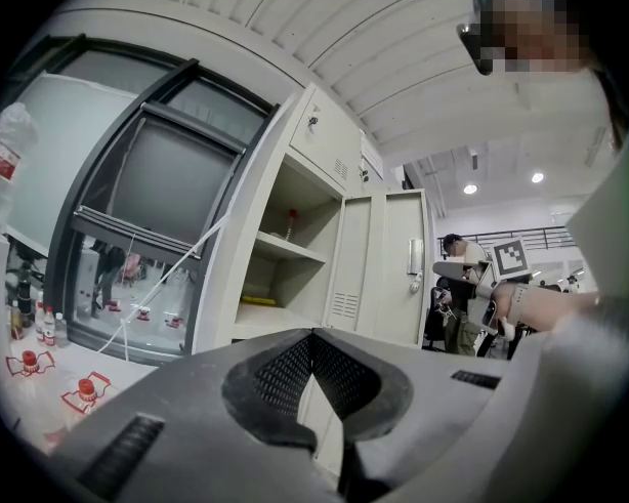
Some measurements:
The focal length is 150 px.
Between the open shelves at [285, 247] and the surface at [248, 302], which is nearer the lens? Answer in a sentence. Answer: Of the two, the surface at [248, 302] and the open shelves at [285, 247], the one nearest the camera is the open shelves at [285, 247].
depth of the surface at [263, 180]
Answer in a sentence. Answer: The photo places the surface at [263, 180] at a depth of 32.0 cm.
How far is the surface at [304, 333] from me, looking through this camera? Answer in a sentence. Answer: Measured from the camera, the surface at [304, 333] is 10.2 cm away.
